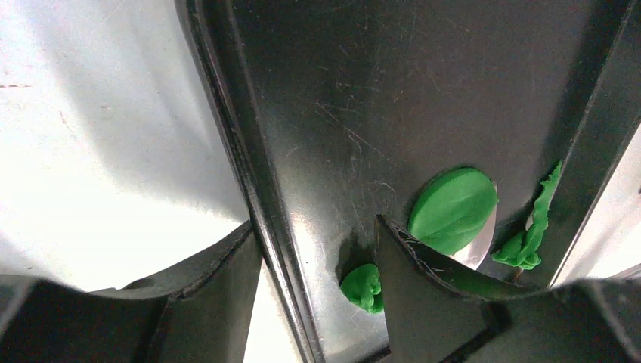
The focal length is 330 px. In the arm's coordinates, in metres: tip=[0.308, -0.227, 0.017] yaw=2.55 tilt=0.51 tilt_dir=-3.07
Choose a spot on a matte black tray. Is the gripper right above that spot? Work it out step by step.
Matte black tray: pixel (373, 94)
Spot straight below the gripper: (310, 209)
Error right in the picture ≈ 0.030 m
Error up in the picture ≈ 0.053 m
Picture right, in the arm's axes = (cos(yaw), sin(yaw)) = (cos(2.55), sin(2.55)) = (-0.830, 0.558)
Picture up, in the arm's axes = (-sin(yaw), cos(yaw)) = (-0.558, -0.830)
Move = error right × picture right + error up × picture up = 0.030 × (-0.830, 0.558) + 0.053 × (-0.558, -0.830) = (-0.054, -0.027) m
Target = tip + move = (0.308, -0.227) + (-0.054, -0.027) = (0.254, -0.254) m
Length of the move = √((-0.054)² + (-0.027)²) = 0.060 m
Lined up (within 0.02 m)? 0.060 ≥ 0.02, so no
